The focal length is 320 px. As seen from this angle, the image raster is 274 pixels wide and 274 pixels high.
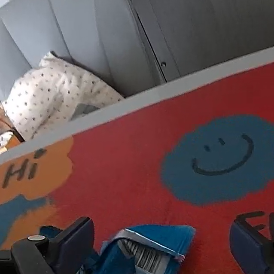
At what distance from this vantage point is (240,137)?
0.771 feet

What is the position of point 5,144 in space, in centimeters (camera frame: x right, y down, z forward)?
(-70.6, 3.6, 162.5)

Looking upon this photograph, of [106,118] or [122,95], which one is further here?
[122,95]

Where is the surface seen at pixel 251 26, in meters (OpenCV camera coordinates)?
(0.647, -0.636, 1.676)

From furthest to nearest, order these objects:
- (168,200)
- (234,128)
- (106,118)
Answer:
(106,118)
(234,128)
(168,200)

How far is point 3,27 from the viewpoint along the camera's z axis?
84.7 cm

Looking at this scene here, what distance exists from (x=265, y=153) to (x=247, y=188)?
3.3 cm

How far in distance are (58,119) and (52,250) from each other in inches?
30.17

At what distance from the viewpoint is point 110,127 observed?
32.6cm

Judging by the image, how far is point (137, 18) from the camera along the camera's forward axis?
2.409 feet

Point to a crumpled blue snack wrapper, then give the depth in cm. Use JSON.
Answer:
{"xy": [146, 256], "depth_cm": 15.9}

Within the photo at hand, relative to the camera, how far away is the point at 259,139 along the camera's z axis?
22.4 cm

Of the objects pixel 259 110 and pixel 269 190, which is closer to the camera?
pixel 269 190

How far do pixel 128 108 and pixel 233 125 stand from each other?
0.130 m

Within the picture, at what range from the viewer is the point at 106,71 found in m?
0.864

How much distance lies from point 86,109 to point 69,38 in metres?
0.239

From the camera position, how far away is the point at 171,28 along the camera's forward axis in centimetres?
171.5

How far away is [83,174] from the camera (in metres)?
0.284
